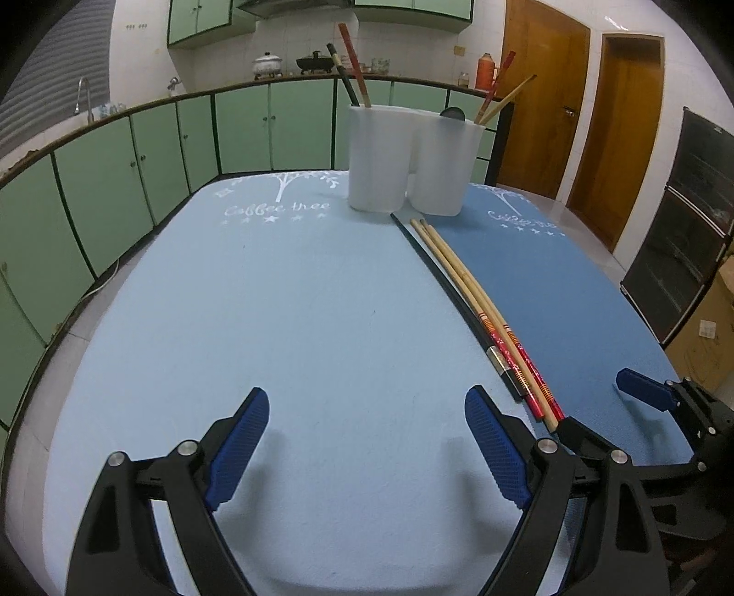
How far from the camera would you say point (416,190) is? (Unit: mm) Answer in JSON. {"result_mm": 309}
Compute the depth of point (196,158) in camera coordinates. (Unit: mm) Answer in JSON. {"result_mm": 1475}
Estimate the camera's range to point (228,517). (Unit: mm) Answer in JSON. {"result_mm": 93}
